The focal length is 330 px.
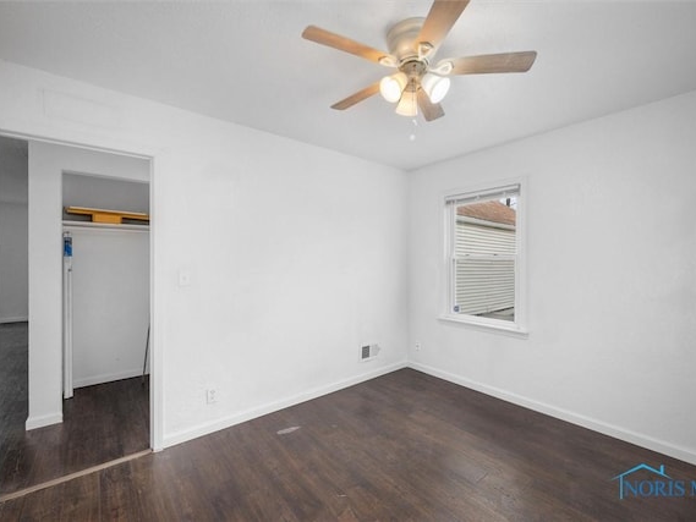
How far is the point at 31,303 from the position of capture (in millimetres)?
2798

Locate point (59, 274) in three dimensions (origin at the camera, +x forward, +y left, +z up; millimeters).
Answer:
(2911, 2457, -115)

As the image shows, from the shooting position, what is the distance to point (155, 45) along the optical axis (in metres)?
1.86

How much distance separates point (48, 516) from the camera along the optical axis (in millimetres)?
1856

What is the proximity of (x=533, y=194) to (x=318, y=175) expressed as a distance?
2.10 m

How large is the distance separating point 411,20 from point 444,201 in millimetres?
2470

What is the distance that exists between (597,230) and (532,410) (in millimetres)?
1718

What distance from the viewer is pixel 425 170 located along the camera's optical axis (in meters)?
4.10

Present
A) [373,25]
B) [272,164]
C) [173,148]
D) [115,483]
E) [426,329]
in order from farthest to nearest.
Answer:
[426,329] > [272,164] > [173,148] > [115,483] > [373,25]

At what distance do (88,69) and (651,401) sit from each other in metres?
4.46

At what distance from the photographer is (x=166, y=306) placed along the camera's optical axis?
2.54 meters

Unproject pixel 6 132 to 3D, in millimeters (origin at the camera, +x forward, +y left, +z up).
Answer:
(2022, 2009, 757)

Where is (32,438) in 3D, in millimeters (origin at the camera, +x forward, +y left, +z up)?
(2653, 2442, -1376)

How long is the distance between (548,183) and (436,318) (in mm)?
1874

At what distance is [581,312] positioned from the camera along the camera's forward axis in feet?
9.14

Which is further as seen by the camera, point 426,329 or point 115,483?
point 426,329

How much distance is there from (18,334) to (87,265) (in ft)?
13.9

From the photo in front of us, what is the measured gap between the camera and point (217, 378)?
2783 mm

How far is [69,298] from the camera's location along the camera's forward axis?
11.0ft

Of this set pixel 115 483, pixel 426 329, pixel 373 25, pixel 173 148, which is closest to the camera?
pixel 373 25

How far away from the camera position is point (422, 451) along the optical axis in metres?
2.45

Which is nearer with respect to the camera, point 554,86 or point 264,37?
point 264,37

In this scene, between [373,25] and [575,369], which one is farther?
[575,369]
